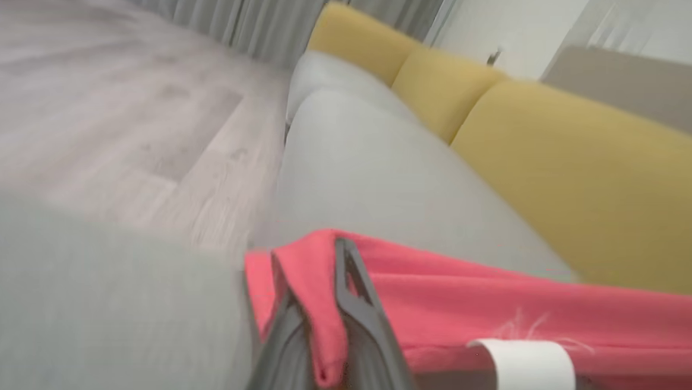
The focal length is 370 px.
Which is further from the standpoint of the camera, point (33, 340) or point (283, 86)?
point (283, 86)

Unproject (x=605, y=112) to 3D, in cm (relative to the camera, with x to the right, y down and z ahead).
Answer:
(65.3, -20.6, 96.6)

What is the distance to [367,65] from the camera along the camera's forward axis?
261.6 cm

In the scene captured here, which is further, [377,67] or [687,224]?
[377,67]

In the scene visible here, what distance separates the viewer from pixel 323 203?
0.571 meters

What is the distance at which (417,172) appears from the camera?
2.573ft

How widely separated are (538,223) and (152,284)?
3.123 feet

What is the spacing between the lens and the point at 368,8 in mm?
3317

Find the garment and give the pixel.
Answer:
(525, 302)

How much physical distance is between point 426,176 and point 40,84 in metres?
1.298

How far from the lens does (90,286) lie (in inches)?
8.02

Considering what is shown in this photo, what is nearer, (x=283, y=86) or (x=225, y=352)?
(x=225, y=352)

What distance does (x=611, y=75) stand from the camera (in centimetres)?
134.4

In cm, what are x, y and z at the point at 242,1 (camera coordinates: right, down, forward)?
(-86.4, -162.1, 317.2)

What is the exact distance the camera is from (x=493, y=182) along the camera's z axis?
1.197m

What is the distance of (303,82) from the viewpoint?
1709mm

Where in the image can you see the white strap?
(521, 386)

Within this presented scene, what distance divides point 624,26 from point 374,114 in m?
1.275

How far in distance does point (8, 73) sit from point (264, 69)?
2.025 m
